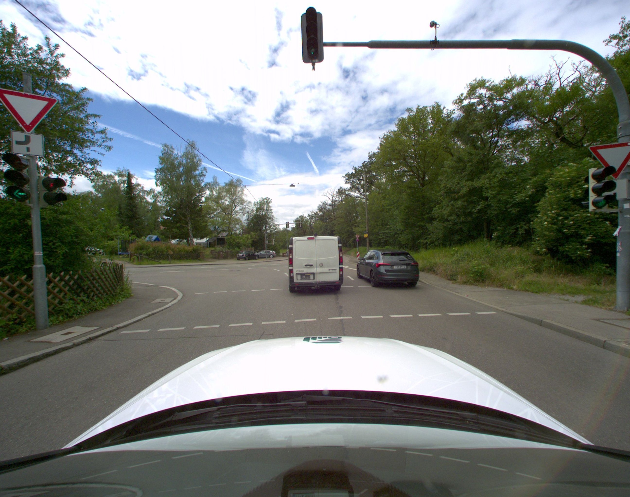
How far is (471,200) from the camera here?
14.1m

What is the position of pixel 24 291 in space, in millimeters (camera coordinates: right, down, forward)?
(-5708, 853, 4557)

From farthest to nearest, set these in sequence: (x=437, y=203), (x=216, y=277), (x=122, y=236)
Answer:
1. (x=437, y=203)
2. (x=216, y=277)
3. (x=122, y=236)

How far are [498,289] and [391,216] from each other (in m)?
24.4

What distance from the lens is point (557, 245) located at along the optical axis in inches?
387

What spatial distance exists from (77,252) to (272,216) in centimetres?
5329

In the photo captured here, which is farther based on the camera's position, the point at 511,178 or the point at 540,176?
the point at 511,178

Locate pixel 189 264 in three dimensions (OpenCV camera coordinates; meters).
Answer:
(-13.59, 1.83, 24.63)

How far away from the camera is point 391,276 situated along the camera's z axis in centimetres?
830

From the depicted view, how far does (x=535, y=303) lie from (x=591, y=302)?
1089mm

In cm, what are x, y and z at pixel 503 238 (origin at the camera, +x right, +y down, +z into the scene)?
(968, -44, 1243)

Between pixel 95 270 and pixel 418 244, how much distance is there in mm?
24076

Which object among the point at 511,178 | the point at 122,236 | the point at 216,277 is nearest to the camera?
the point at 122,236

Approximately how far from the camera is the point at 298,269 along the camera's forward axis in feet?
24.7

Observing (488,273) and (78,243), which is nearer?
(78,243)

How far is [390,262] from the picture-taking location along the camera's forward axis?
329 inches

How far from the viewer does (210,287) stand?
1012 cm

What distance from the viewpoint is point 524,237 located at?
36.5 ft

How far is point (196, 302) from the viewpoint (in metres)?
7.03

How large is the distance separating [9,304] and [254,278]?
8.52 metres

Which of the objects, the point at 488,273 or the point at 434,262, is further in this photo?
the point at 434,262

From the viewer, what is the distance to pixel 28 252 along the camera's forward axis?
16.5 feet

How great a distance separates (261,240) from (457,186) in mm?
48214
